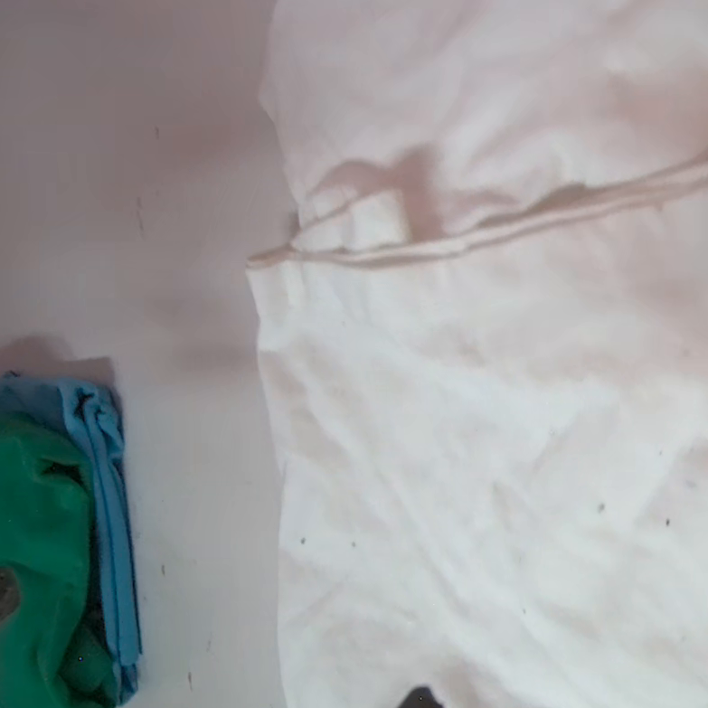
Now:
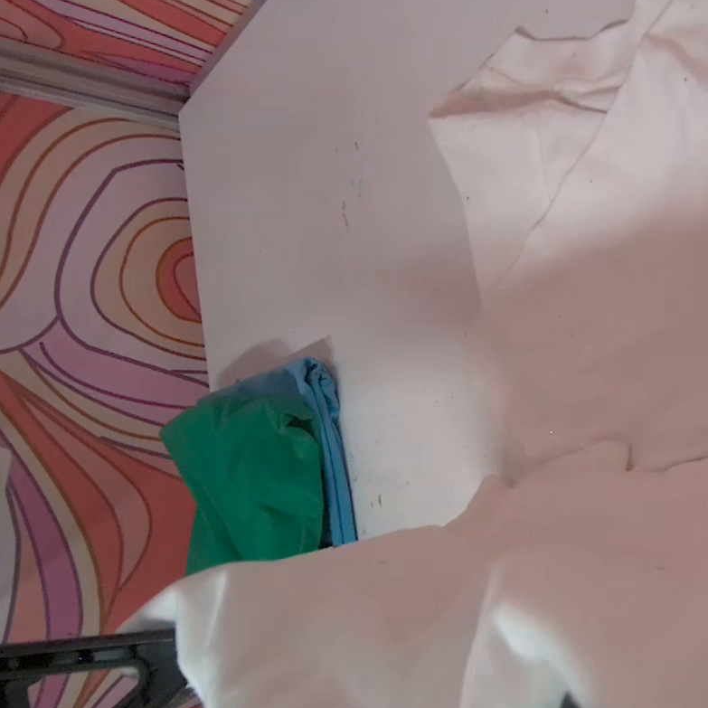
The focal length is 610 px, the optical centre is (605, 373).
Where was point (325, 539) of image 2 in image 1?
[91, 607]
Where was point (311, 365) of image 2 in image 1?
[85, 394]
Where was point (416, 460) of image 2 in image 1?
[204, 541]
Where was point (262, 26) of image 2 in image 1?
out of view
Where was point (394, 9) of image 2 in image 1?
out of view
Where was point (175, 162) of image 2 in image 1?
out of view
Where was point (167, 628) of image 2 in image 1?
moved
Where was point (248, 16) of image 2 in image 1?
out of view
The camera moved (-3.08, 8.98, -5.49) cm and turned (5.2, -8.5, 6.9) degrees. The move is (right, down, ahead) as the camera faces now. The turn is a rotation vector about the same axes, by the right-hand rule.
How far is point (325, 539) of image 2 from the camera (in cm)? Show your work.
Match in image 1: (91, 607)
Lens distortion: small, but non-square pixels can throw off triangulation
Depth ~ 47.7 cm
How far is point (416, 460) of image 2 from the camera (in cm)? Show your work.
Match in image 1: (204, 541)
Lens distortion: small, but non-square pixels can throw off triangulation
Depth ~ 42.4 cm
